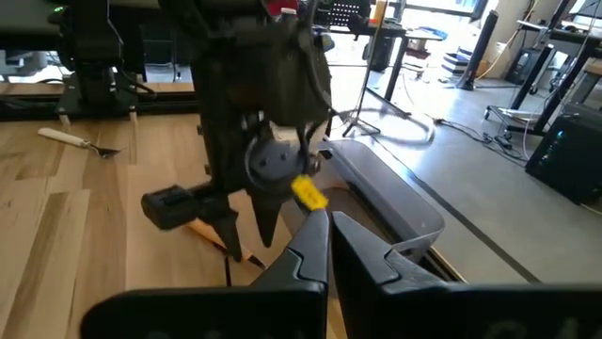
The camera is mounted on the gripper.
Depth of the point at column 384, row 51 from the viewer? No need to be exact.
Roughly 12 feet from the viewpoint.
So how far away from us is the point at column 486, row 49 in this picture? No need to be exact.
It's roughly 15 feet from the lens.
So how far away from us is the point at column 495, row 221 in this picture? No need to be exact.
It's 6 feet away.
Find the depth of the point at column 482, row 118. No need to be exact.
I'd estimate 11 feet.
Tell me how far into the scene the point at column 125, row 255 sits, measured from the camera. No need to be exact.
Estimated at 1 foot.
